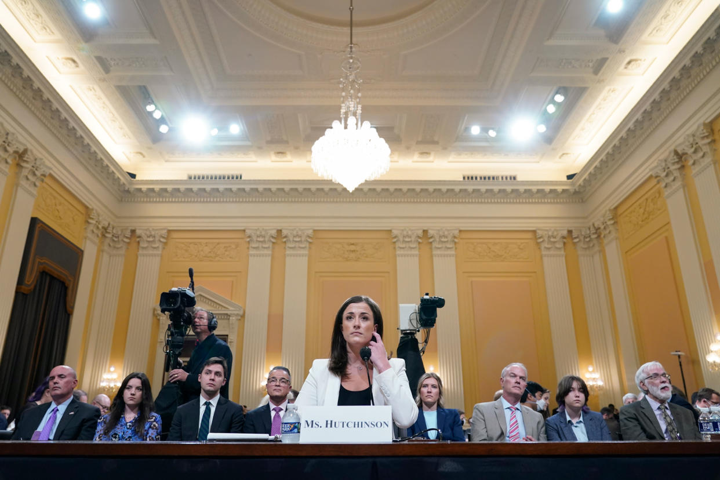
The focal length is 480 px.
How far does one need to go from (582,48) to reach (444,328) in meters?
6.33

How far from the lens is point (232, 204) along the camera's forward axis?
476 inches

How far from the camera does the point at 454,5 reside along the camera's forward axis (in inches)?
313

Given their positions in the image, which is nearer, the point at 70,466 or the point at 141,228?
the point at 70,466

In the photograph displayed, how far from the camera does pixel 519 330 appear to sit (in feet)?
36.9

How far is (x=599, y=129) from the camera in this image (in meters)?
10.8

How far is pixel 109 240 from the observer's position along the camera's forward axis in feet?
37.8

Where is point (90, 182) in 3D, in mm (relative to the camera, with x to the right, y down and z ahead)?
(-5963, -1277, 10602)

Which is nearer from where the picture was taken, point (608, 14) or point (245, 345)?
point (608, 14)

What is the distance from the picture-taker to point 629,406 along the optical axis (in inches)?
152

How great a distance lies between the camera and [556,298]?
1142 cm

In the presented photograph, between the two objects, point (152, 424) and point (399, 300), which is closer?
point (152, 424)

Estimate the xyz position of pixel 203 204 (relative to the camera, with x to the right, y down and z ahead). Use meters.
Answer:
(-3.95, -0.88, 12.05)

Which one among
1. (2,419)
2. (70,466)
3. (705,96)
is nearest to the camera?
(70,466)

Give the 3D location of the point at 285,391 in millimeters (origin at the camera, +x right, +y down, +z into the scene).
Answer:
(-585, 1191, 3762)

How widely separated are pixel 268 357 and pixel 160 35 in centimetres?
686

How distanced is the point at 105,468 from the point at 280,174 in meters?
11.2

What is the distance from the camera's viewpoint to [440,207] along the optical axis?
12.1m

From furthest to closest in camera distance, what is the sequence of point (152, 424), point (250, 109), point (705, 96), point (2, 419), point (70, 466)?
point (250, 109) → point (705, 96) → point (2, 419) → point (152, 424) → point (70, 466)

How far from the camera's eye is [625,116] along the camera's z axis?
9.59 meters

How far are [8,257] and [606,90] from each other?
11337 millimetres

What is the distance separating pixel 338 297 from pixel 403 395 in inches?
380

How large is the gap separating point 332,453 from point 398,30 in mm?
8276
